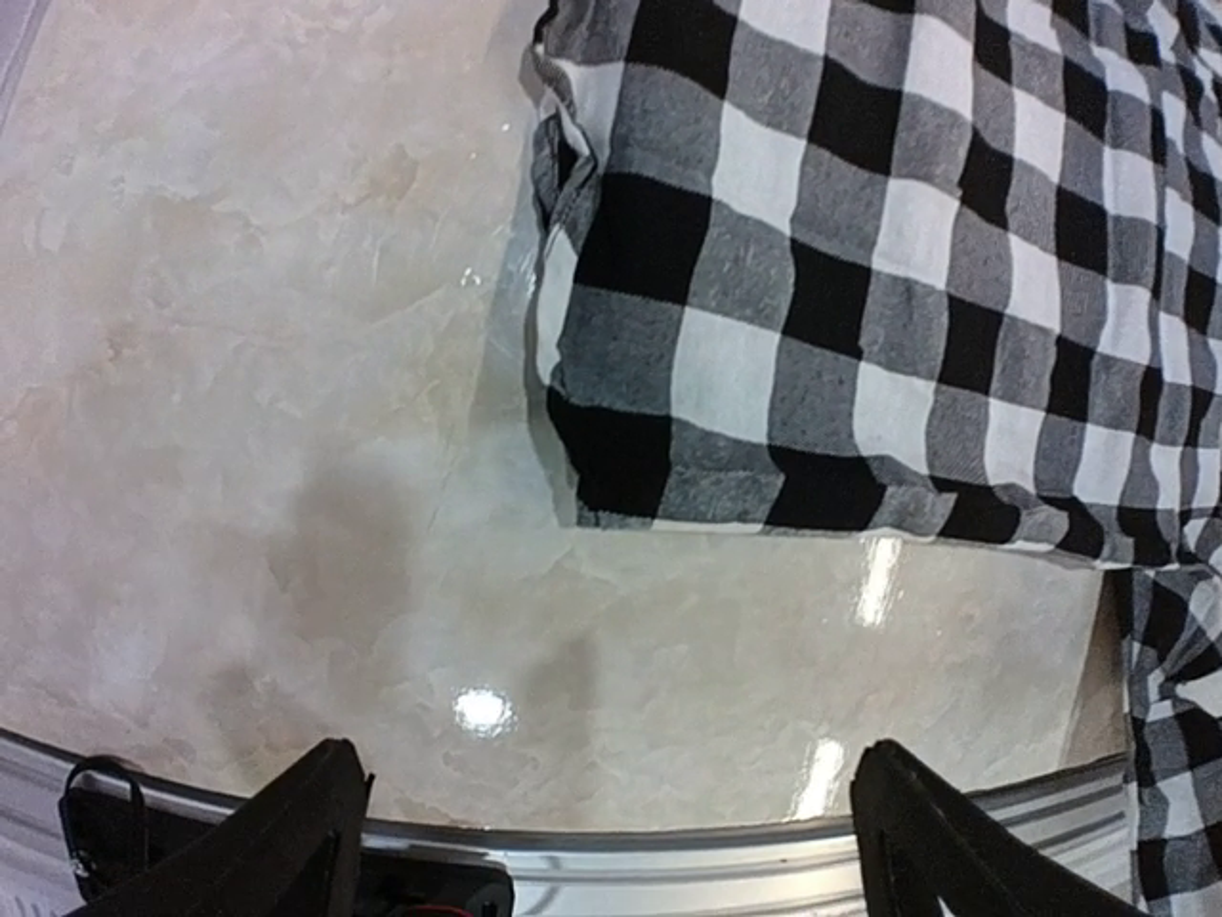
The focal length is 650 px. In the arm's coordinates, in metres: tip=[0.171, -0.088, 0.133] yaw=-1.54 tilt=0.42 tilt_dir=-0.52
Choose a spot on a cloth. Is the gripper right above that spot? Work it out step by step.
Cloth: pixel (881, 258)
Where the gripper would land: (522, 574)
Gap right in the picture ≈ 0.137 m
Gap up in the picture ≈ 0.117 m
Picture right, in the arm's axes = (cos(yaw), sin(yaw)) = (cos(-1.54), sin(-1.54)) = (0.031, -1.000)
Picture up, in the arm's axes = (-sin(yaw), cos(yaw)) = (1.000, 0.031)
Move = gap right × picture right + gap up × picture up = 0.137 × (0.031, -1.000) + 0.117 × (1.000, 0.031) = (0.121, -0.133) m
New position = tip + move = (0.171, -0.088) + (0.121, -0.133) = (0.292, -0.221) m
Distance to move = √(0.121² + (-0.133)²) = 0.180 m
Lined up (within 0.02 m)? 0.180 ≥ 0.02, so no
